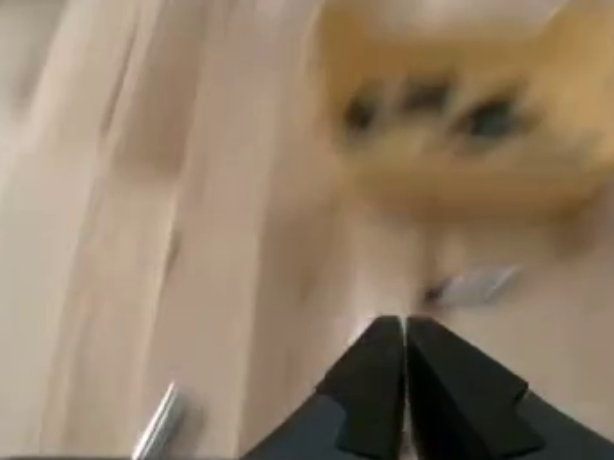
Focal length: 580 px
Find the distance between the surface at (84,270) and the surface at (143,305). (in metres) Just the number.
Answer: 0.036
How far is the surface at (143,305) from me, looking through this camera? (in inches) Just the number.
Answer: 10.8
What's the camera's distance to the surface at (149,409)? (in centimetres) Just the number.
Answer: 25.0
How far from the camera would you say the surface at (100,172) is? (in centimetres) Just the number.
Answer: 31.3
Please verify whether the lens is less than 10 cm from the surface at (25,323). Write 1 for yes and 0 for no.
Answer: 0
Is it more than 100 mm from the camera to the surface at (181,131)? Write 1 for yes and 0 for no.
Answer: 1
